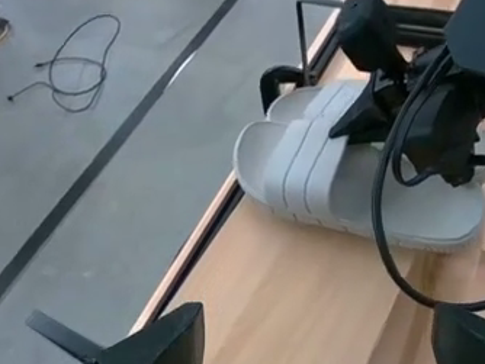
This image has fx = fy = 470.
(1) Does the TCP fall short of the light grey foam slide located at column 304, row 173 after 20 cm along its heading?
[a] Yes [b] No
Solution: a
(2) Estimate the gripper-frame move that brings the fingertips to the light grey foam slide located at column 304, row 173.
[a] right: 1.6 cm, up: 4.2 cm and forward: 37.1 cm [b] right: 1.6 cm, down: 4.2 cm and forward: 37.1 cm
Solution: b
